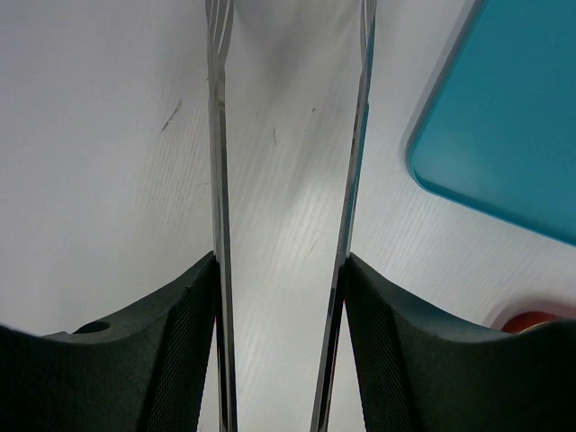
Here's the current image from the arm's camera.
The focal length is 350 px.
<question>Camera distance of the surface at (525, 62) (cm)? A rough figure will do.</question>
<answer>20</answer>
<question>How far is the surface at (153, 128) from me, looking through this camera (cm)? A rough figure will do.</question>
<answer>22</answer>
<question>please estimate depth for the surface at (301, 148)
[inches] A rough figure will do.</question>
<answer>9</answer>
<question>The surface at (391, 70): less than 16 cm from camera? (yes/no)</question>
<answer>No.</answer>
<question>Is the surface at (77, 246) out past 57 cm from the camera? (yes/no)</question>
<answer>No.</answer>
